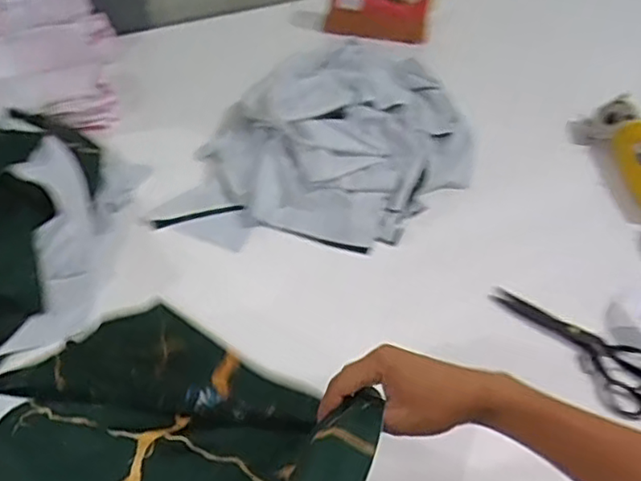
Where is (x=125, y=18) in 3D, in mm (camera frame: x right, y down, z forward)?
(-382, -436, 1201)

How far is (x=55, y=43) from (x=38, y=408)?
74.5 centimetres

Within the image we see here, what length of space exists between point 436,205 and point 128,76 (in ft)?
2.166

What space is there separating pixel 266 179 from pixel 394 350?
412 mm

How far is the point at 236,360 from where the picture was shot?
0.692 meters

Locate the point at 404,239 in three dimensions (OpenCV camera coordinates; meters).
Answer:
(0.115, -0.002, 0.852)

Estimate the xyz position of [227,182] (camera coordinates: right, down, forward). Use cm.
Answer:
(-13.4, -8.4, 88.4)

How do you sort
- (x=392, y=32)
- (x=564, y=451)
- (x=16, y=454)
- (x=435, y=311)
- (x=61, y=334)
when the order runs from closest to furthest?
1. (x=564, y=451)
2. (x=16, y=454)
3. (x=61, y=334)
4. (x=435, y=311)
5. (x=392, y=32)

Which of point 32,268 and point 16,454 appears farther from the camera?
point 32,268

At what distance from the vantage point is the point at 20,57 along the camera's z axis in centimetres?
106.3

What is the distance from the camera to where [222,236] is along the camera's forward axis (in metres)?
0.832

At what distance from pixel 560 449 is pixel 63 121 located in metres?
0.812

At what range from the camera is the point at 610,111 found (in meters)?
1.041

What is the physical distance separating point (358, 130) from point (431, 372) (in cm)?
48.2

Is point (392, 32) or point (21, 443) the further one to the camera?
point (392, 32)

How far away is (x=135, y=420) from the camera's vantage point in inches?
24.56

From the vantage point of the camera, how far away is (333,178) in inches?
33.79

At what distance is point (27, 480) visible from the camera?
0.591 m

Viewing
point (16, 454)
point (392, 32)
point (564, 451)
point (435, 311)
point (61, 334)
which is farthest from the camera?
point (392, 32)

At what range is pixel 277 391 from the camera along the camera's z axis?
0.652 meters

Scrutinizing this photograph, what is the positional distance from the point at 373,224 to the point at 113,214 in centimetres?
36.0

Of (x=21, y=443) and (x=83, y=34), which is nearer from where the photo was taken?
(x=21, y=443)

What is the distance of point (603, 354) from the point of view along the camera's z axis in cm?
73.7
